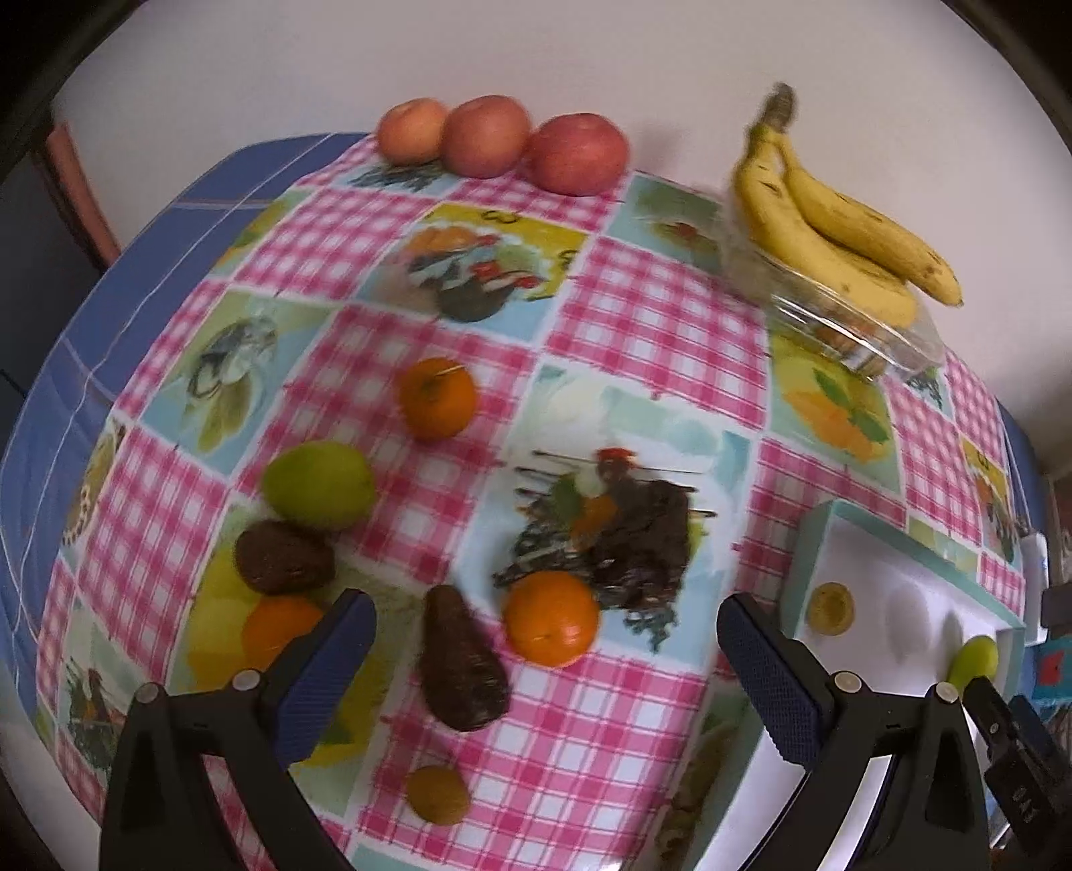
Q: If the box drawn around the orange @ <553, 612> is expanded until it covers the green fruit @ <321, 485> too, which vertical edge of the box stays where it was, the right or left one?
A: Right
Q: Want the green fruit @ <321, 485> farther from the image centre? Push it from which side, right or left?
A: Right
Q: If the picture were mirrored top-to-bottom, would the green fruit @ <321, 485> then sit nearer the bottom edge than the tangerine @ <277, 621>?
A: Yes
Q: If this photo were rotated 90 degrees counterclockwise, would the orange @ <553, 612> end up above or below the tangerine @ <277, 621>?
A: Above
